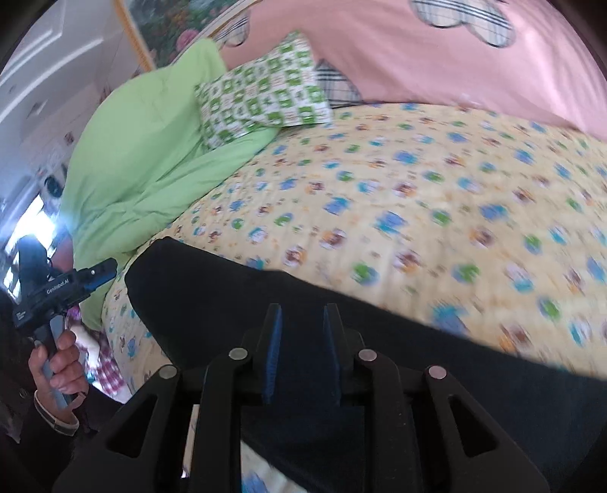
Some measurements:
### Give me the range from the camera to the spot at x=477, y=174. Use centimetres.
23.3

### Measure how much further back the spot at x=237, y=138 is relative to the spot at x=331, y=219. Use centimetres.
22.2

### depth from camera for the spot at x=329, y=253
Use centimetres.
26.1

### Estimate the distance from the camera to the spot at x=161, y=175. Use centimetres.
56.2

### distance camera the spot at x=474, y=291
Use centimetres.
15.8

